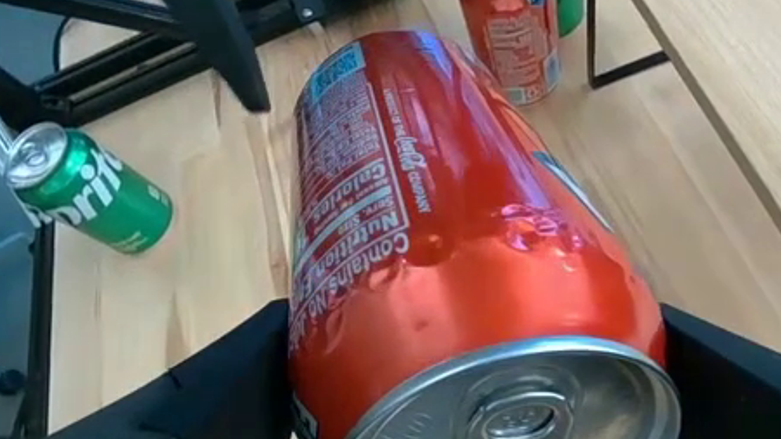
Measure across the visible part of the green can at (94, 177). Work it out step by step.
Real size ≈ 6.1 cm
Edge pixels: (64, 220), (112, 154)
Apparent size = sqrt((112 - 64)^2 + (220 - 154)^2) = 82 px
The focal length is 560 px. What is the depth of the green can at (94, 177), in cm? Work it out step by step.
Depth = focal length * real size / apparent size = 560 * 6.1 / 82 = 41.7 cm
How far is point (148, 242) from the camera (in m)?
0.487
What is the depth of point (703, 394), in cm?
8.5
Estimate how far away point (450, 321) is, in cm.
7.1
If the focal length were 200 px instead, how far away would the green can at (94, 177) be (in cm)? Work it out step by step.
Depth = focal length * real size / apparent size = 200 * 6.1 / 82 = 14.9 cm
